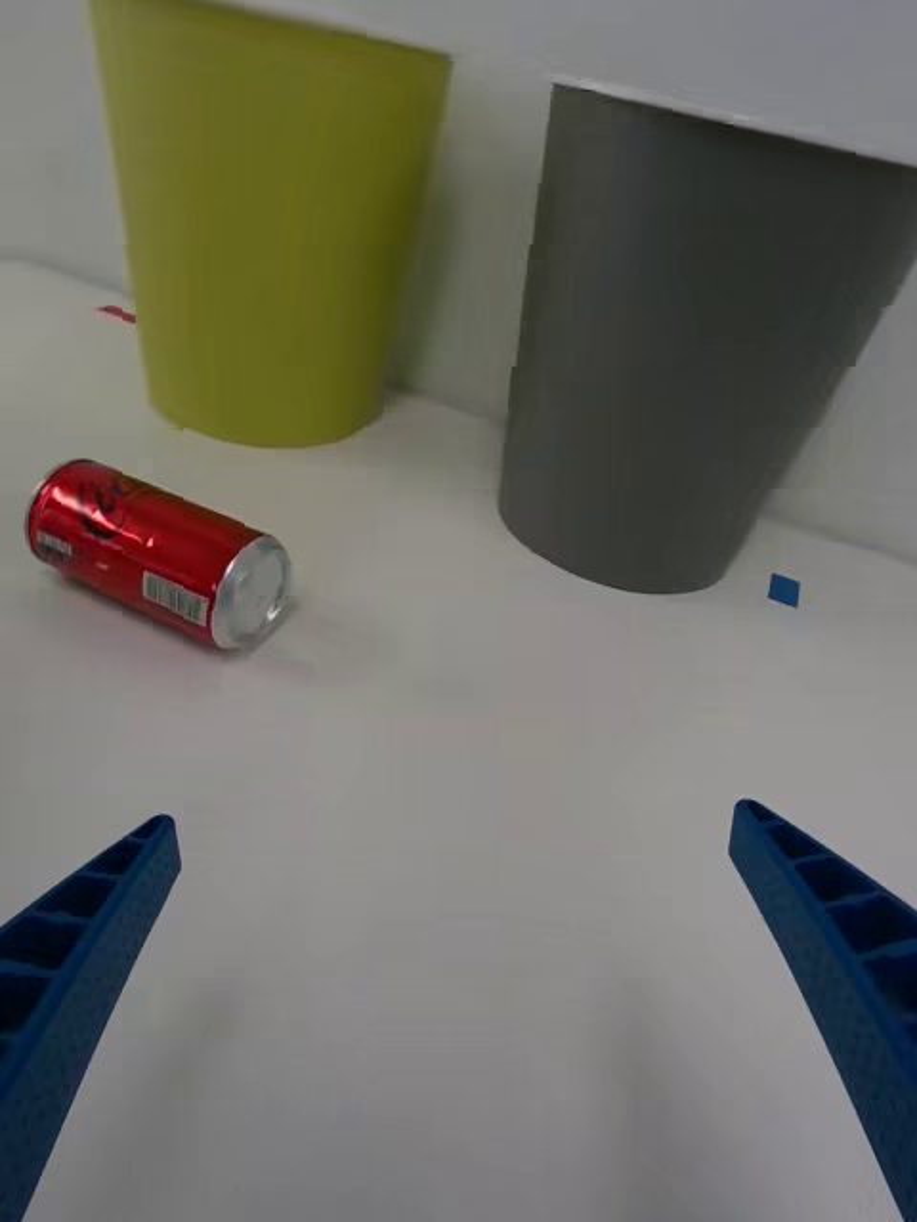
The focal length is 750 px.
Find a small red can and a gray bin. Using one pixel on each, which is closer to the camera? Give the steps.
Small red can: at (191, 569), depth ~ 29.7 cm
Gray bin: at (677, 319), depth ~ 33.4 cm
Depths: 29.7 < 33.4
Closer: small red can
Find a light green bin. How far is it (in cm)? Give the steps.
Position in the image: (272, 210)
Edges: (194, 427), (274, 17)
Size in the image = sqrt((274 - 194)**2 + (427 - 17)**2) = 418 px
Actual size ~ 22.6 cm
Distance from the camera = focal length * actual size / size in the image = 750 * 22.6 / 418 = 40.6 cm
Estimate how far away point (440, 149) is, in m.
0.511
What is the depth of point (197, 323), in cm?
43.6
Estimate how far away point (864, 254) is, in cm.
31.1
